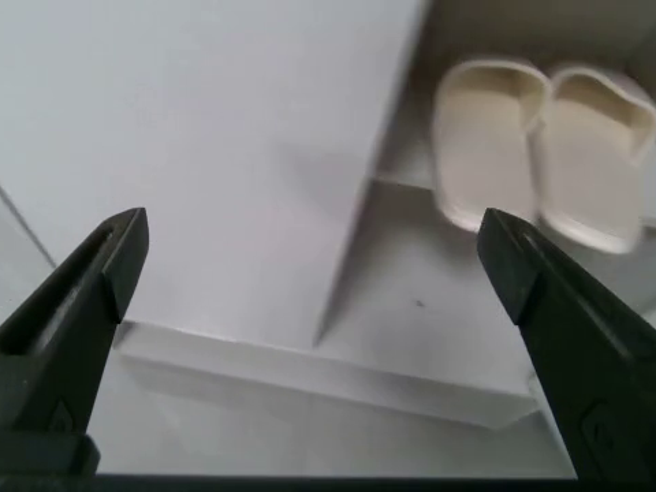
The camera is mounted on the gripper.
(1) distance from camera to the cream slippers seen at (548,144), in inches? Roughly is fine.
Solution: Roughly 14 in from the viewpoint.
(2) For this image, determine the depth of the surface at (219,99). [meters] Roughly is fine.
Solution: It's 0.21 m away.
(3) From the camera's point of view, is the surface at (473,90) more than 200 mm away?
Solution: yep
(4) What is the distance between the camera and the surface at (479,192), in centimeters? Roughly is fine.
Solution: Roughly 33 cm.
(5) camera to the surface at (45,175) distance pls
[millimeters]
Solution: The depth is 270 mm.
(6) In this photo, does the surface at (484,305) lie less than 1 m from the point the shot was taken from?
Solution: yep
